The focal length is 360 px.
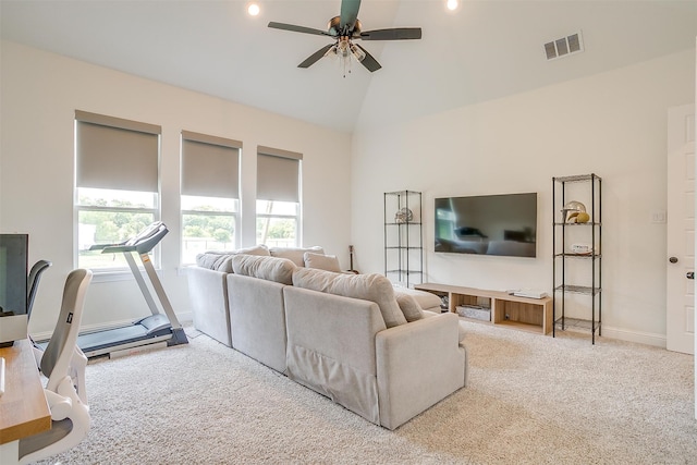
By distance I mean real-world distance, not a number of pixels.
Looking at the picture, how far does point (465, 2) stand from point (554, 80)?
139cm

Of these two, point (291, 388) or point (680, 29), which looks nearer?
point (291, 388)

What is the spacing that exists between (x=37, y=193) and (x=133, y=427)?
9.11 feet

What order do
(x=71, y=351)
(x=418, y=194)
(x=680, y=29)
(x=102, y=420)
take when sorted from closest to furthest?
(x=71, y=351), (x=102, y=420), (x=680, y=29), (x=418, y=194)

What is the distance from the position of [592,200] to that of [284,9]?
3.98m

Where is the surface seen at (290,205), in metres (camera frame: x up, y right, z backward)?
(0.44, -0.95, -5.83)

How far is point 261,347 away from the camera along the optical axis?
302 centimetres

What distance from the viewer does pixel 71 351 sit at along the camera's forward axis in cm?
142

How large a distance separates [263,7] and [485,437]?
4484 millimetres

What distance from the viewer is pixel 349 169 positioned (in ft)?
21.6

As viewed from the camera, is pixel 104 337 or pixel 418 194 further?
pixel 418 194

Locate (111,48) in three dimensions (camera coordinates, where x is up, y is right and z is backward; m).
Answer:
(1.95, -2.51, -3.79)

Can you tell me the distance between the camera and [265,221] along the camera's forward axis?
217 inches

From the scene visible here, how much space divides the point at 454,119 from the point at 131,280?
186 inches

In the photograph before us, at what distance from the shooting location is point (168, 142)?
4406 millimetres

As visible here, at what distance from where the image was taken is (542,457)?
1849 mm

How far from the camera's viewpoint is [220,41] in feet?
13.6

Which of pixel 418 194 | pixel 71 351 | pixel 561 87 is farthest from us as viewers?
pixel 418 194

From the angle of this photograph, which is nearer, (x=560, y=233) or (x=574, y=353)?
(x=574, y=353)

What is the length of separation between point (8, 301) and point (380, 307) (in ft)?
5.65

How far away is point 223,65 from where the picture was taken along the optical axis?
174 inches

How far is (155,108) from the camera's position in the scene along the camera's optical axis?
14.1 ft

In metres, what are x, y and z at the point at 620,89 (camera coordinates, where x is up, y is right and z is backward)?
(1.53, 2.92, -3.84)
